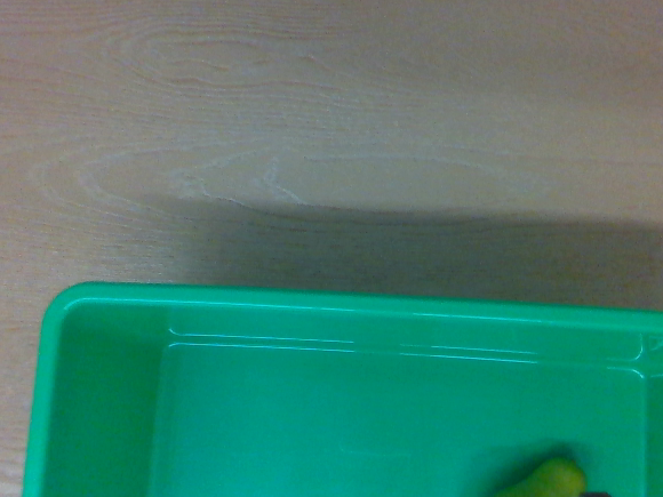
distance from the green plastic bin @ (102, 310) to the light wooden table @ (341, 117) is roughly nine inches
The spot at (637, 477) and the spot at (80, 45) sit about twenty inches from each other.
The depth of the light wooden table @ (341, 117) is twenty-one inches.
